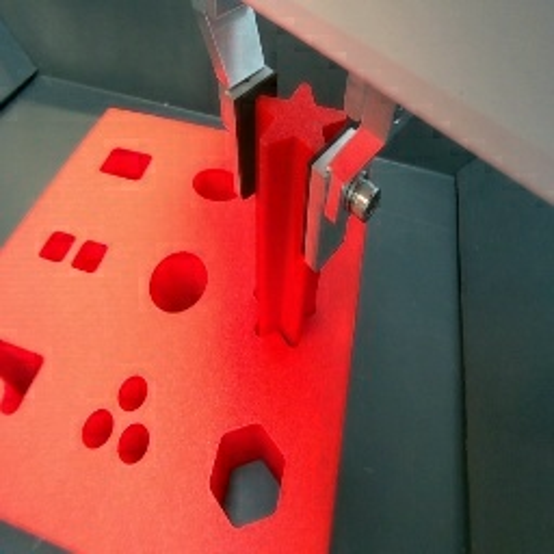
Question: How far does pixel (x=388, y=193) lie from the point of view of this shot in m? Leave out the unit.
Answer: 0.32

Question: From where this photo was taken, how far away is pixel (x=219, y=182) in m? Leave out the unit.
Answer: 0.26

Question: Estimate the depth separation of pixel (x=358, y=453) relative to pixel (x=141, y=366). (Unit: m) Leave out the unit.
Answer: 0.03

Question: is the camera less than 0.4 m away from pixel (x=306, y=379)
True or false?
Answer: True.

